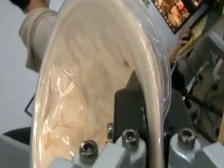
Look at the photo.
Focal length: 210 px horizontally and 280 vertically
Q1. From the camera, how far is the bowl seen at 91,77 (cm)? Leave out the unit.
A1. 19

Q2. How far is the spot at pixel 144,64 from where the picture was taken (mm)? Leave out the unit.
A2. 119

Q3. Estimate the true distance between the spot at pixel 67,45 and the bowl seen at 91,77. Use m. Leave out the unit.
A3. 0.03

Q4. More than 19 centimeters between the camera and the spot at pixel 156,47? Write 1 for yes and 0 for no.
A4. 0

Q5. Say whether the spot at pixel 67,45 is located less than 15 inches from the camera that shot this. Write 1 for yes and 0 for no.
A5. 1

